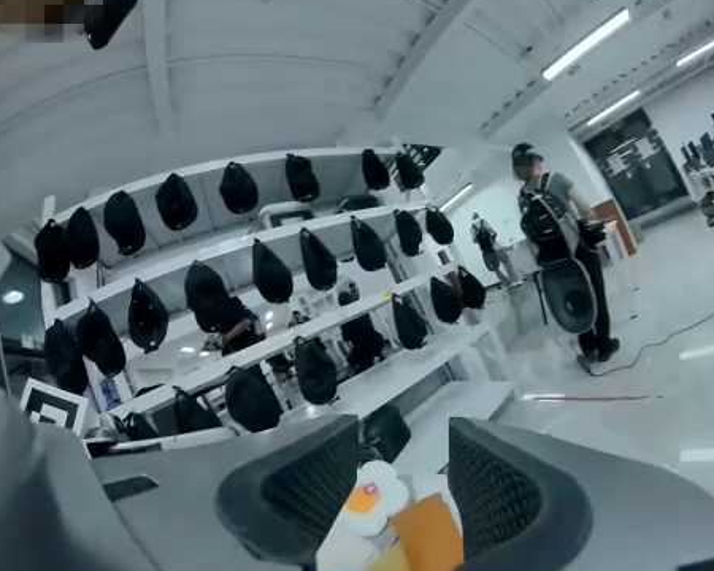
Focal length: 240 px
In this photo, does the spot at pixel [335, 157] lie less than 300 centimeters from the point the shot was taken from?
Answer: Yes.
